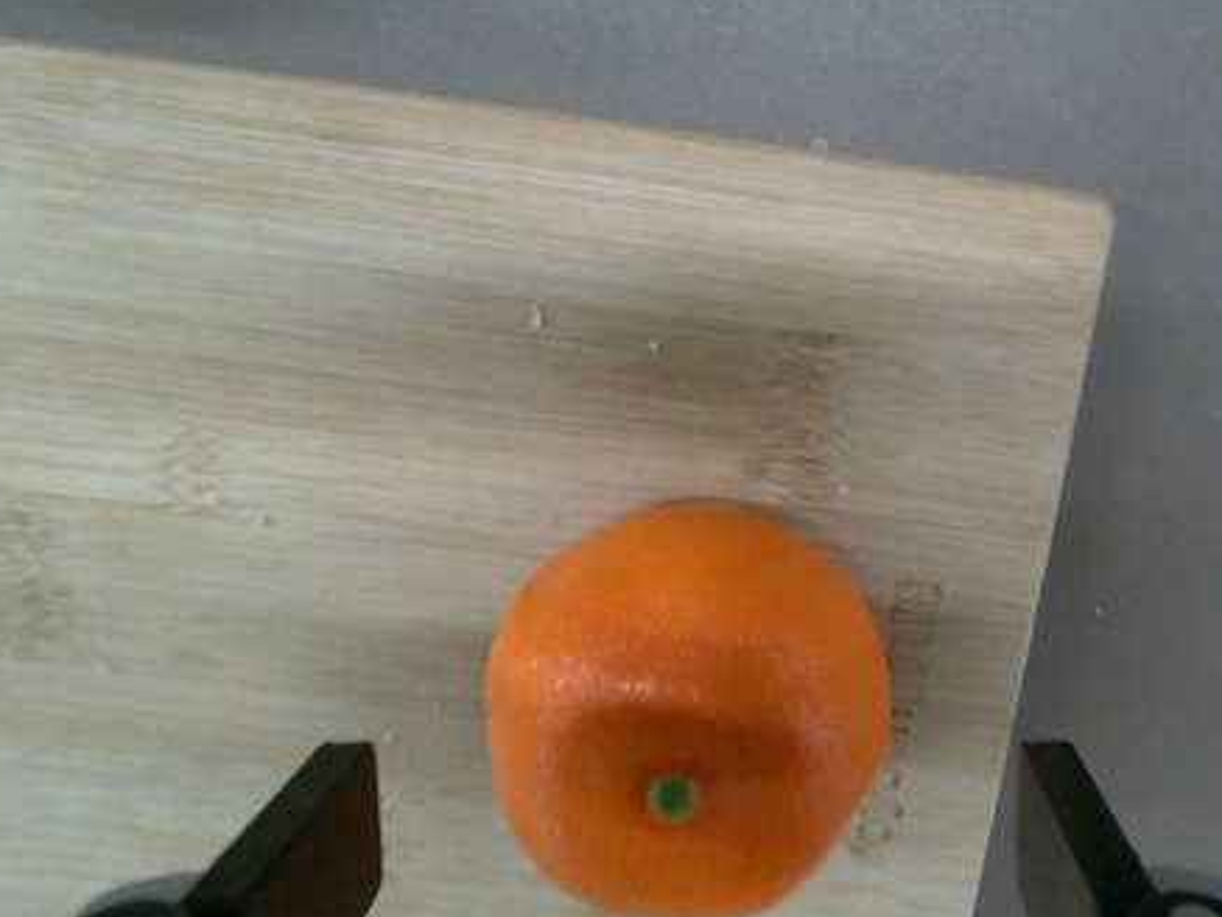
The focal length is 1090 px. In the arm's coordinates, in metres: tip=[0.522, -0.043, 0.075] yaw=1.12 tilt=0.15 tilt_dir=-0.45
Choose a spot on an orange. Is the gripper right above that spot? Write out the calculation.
Orange: pixel (686, 711)
Where the gripper would land: (705, 731)
Offset right in the image: about -0.002 m
Offset up in the image: about 0.002 m
Image right, in the arm's axes = (cos(yaw), sin(yaw)) = (cos(1.12), sin(1.12)) = (0.436, 0.900)
Image up, in the arm's axes = (-sin(yaw), cos(yaw)) = (-0.900, 0.436)
Move = offset right * image right + offset up * image up = -0.002 * (0.436, 0.900) + 0.002 * (-0.900, 0.436) = (-0.003, -0.001) m
Target = tip + move = (0.522, -0.043) + (-0.003, -0.001) = (0.519, -0.044) m
Length of the move = sqrt((-0.003)^2 + (-0.001)^2) = 0.003 m
Lined up (within 0.02 m)? 0.003 < 0.02, so yes
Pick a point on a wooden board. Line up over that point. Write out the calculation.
Wooden board: pixel (426, 401)
Where the gripper would land: (705, 731)
Offset right in the image: about -0.058 m
Offset up in the image: about 0.040 m
Image right, in the arm's axes = (cos(yaw), sin(yaw)) = (cos(1.12), sin(1.12)) = (0.436, 0.900)
Image up, in the arm's axes = (-sin(yaw), cos(yaw)) = (-0.900, 0.436)
Move = offset right * image right + offset up * image up = -0.058 * (0.436, 0.900) + 0.040 * (-0.900, 0.436) = (-0.061, -0.035) m
Target = tip + move = (0.522, -0.043) + (-0.061, -0.035) = (0.461, -0.078) m
Length of the move = sqrt((-0.061)^2 + (-0.035)^2) = 0.070 m
Lined up already (within 0.02 m)? 0.070 >= 0.02, so no
